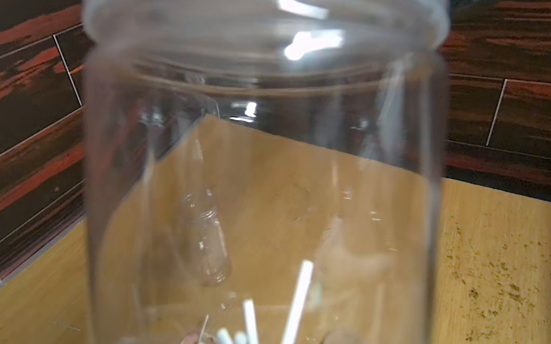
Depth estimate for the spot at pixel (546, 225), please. 520 mm
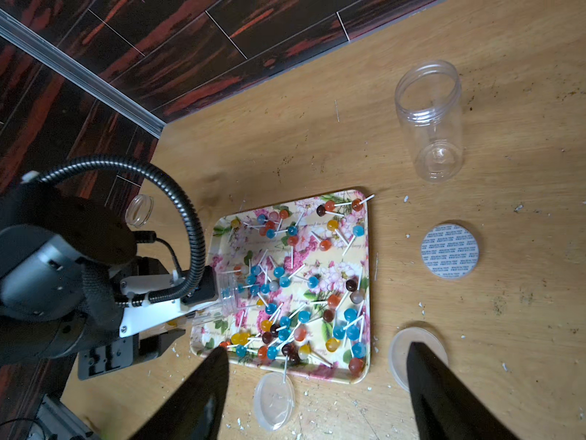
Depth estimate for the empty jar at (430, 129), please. 206 mm
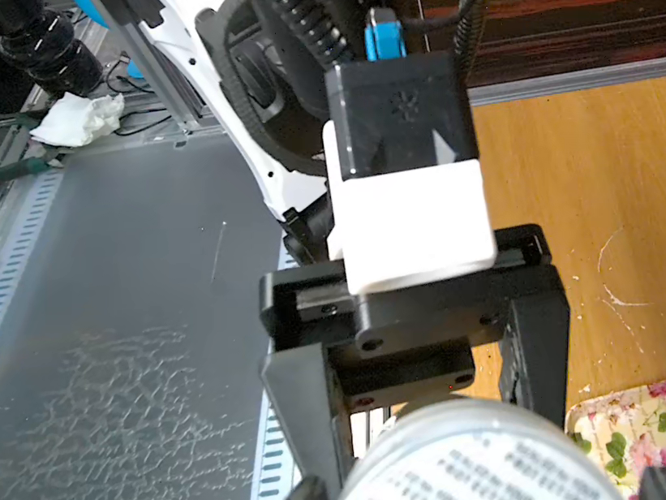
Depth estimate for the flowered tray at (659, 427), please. 476 mm
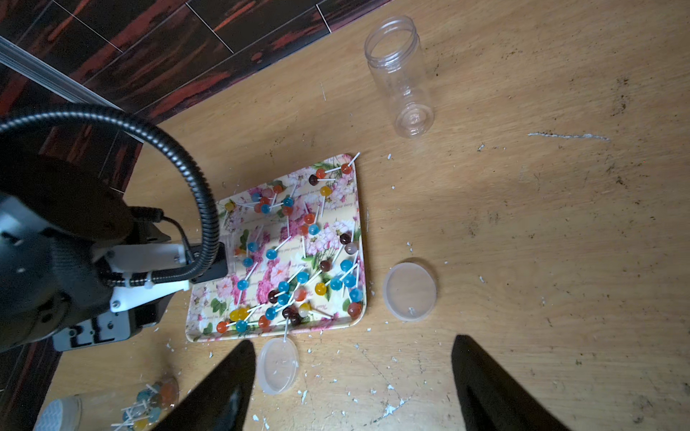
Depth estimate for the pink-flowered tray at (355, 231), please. 304 mm
